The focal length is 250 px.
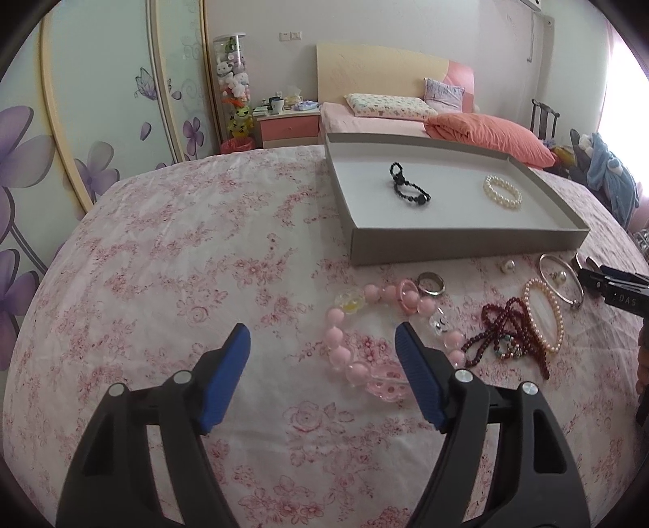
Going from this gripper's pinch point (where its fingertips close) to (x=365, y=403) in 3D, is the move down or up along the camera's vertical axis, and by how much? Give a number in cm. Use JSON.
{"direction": "down", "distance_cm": 3.9}

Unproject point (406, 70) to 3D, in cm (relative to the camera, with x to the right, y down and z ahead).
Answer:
(71.3, -166.8, 156.7)

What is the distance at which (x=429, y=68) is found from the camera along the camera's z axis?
1.53 meters

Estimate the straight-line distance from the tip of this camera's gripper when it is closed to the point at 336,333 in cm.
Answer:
1.5

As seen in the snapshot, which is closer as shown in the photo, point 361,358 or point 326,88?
point 361,358

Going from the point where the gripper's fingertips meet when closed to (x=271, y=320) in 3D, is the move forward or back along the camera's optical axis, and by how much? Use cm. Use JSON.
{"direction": "forward", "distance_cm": 2.3}

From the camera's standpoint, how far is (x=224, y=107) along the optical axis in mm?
1634

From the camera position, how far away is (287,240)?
0.673 feet

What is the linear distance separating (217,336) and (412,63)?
239.7cm

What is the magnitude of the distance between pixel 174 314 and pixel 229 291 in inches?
1.81

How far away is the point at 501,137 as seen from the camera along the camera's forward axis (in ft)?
2.98

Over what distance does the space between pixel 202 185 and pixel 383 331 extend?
0.28 m

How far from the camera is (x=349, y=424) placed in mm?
110

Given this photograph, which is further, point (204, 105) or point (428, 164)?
point (204, 105)

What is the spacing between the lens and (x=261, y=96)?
67.33 inches

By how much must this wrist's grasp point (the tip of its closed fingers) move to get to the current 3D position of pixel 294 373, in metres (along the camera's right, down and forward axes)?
(-0.016, 0.026, -0.001)

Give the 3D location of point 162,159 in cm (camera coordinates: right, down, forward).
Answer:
(-87.5, -57.4, 105.5)

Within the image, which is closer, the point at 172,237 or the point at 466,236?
the point at 466,236

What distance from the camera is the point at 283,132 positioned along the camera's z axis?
1.68m

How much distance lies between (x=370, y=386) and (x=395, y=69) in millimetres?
2325

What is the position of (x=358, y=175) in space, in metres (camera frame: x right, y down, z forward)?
(0.042, -0.106, 0.280)

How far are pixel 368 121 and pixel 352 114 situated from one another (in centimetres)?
19.6

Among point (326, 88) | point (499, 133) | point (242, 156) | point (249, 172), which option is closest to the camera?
point (249, 172)

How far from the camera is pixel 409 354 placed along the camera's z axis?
97 mm

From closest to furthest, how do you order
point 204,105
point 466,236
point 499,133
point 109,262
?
point 466,236 → point 109,262 → point 499,133 → point 204,105

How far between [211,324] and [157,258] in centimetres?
10.0

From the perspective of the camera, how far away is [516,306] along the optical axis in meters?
0.15
